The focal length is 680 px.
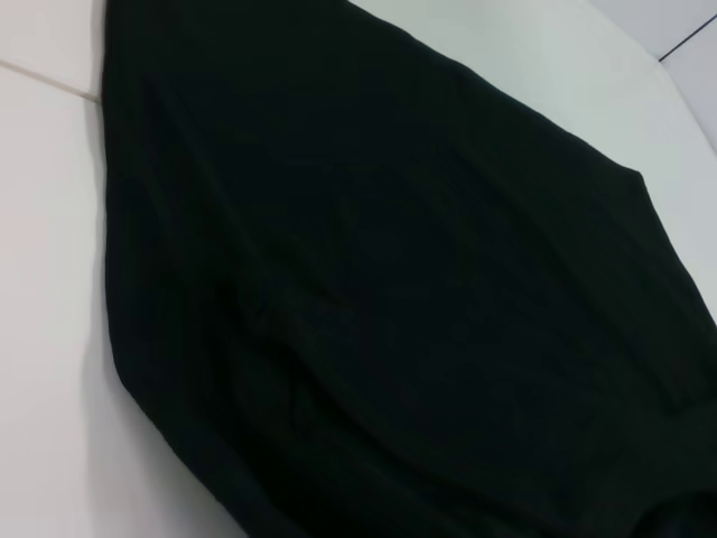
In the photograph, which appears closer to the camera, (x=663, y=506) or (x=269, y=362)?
(x=269, y=362)

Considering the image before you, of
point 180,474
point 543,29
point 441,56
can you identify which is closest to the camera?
point 180,474

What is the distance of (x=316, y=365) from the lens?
0.26m

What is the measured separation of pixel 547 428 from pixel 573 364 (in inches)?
2.55

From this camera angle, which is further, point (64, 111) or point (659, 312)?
point (659, 312)

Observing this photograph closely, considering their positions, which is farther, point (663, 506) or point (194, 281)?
point (663, 506)

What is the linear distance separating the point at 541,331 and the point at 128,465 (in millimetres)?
262

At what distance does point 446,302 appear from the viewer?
0.35 m

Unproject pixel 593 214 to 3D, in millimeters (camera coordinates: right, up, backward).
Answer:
(189, 46, -537)

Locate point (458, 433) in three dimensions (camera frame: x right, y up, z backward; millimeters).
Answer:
(48, -72, -306)

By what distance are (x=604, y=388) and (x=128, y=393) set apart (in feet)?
0.95

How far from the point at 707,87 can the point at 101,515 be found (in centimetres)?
106.7

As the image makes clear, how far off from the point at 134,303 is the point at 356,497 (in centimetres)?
10.3

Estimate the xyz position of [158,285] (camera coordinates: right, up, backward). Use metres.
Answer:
(-0.069, -0.004, -0.245)

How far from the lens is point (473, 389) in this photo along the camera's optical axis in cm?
32.9

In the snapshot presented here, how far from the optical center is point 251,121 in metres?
0.33

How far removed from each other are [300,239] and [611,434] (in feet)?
0.69

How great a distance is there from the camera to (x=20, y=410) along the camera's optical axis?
0.20m

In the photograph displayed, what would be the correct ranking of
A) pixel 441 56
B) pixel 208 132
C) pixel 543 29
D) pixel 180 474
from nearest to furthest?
pixel 180 474
pixel 208 132
pixel 441 56
pixel 543 29

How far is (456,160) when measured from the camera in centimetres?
44.4

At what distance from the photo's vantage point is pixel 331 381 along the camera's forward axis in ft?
0.86

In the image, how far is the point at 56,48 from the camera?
0.926 ft

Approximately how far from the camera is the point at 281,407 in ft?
0.80
